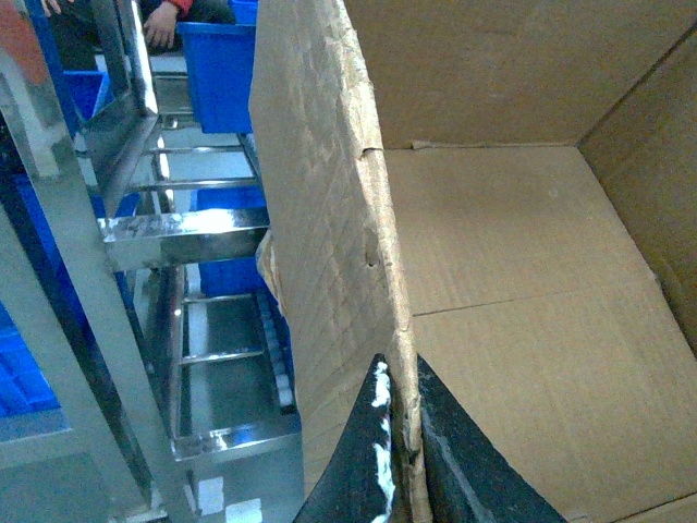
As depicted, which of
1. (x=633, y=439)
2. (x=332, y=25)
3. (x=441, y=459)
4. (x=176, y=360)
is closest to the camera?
(x=441, y=459)

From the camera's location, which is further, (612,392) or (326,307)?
(612,392)

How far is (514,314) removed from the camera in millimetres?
313

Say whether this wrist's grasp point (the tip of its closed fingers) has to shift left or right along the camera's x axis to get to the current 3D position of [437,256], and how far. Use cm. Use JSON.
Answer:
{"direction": "right", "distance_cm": 4.8}

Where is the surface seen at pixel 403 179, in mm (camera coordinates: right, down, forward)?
(35, -73, 348)

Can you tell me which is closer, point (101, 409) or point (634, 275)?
point (634, 275)

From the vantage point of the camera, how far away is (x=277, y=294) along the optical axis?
24.6 cm

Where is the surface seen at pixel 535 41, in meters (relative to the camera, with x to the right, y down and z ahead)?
(0.117, -0.154, 0.292)

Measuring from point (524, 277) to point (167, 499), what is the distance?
67.5 centimetres

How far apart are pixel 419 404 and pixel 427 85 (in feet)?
0.91

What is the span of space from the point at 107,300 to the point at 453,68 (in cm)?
37.5

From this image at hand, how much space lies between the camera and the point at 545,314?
1.046 ft

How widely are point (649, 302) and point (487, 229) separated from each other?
5.59 inches

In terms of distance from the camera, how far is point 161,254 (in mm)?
425

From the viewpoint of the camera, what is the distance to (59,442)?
575 millimetres

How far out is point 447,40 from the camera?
273 millimetres

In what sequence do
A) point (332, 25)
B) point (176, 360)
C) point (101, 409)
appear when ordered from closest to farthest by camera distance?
point (332, 25) → point (101, 409) → point (176, 360)

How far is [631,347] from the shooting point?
0.32m

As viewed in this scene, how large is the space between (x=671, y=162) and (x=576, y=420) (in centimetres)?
21.4

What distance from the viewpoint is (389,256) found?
0.09 meters

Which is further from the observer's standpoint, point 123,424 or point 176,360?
point 176,360

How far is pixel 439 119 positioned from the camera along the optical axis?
341mm

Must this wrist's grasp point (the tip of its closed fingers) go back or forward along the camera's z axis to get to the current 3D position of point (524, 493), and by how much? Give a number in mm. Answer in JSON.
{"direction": "back", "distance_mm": 37}

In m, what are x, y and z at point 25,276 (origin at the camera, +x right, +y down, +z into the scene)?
(-0.284, 0.003, 0.373)

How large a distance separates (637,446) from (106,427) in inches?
22.38

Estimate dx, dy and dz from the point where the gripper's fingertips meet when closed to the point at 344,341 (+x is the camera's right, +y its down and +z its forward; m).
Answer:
(-0.013, -0.002, 0.032)

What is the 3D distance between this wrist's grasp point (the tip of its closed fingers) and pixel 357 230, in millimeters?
34
